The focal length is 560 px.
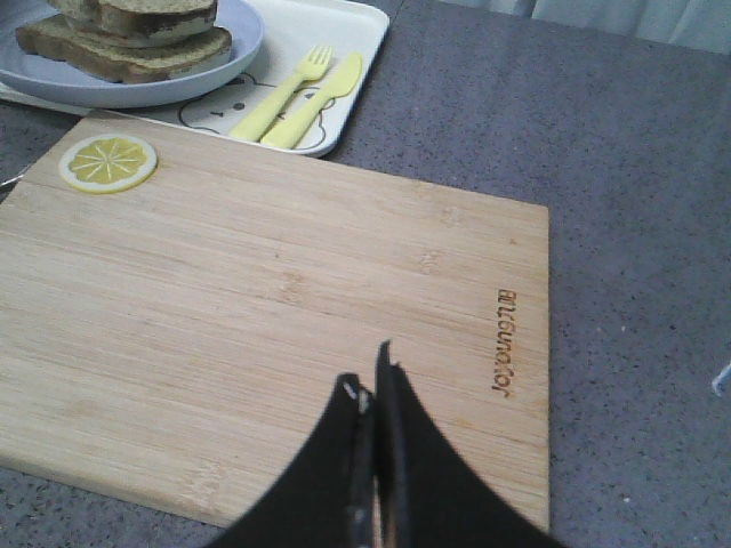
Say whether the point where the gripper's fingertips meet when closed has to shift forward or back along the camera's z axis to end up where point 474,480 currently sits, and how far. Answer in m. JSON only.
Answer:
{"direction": "back", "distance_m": 0.042}

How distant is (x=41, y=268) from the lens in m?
0.303

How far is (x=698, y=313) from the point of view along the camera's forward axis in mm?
349

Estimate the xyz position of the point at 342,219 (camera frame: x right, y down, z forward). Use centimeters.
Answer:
(-1.2, -2.6, 35.1)

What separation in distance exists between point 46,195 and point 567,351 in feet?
1.047

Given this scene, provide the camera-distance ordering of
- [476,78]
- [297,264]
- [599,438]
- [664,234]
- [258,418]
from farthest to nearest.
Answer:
[476,78]
[664,234]
[297,264]
[599,438]
[258,418]

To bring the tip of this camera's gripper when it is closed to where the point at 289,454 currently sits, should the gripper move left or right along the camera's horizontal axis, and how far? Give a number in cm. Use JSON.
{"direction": "left", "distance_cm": 3.4}

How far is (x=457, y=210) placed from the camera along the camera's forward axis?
36.6 centimetres

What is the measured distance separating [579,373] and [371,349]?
11.7cm

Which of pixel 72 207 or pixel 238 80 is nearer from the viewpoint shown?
pixel 72 207

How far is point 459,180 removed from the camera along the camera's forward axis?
16.47 inches

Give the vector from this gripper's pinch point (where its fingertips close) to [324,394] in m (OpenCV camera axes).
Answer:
(-0.020, 0.031, 0.150)

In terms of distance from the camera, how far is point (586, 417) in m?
0.290

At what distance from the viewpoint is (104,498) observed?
242mm

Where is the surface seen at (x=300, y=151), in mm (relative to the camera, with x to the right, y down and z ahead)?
(-43, -78, 400)

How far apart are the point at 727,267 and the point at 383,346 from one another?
25.7 centimetres

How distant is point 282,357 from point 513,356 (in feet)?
0.388

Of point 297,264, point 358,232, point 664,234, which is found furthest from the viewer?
point 664,234

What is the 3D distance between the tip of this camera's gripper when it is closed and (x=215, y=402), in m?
0.162

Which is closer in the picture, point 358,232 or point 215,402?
point 215,402

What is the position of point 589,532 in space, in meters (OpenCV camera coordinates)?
(0.101, 0.120, 0.251)

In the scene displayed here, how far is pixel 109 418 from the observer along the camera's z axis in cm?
25.0

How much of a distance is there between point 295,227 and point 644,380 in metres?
0.216

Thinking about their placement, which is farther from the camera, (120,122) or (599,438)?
(120,122)

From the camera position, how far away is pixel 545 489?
0.245 metres

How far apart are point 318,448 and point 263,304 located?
0.725ft

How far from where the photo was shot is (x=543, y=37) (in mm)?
606
